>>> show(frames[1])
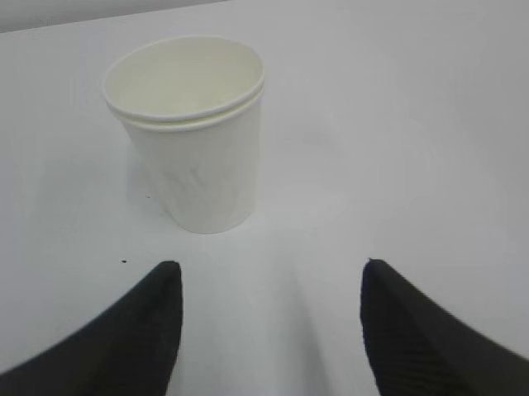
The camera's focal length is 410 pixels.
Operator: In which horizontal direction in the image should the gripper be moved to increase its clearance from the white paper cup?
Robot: right
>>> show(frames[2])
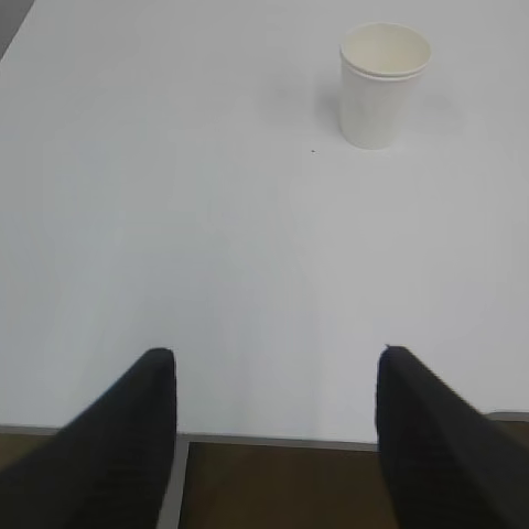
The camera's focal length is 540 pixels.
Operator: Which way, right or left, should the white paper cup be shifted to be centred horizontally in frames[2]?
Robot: left
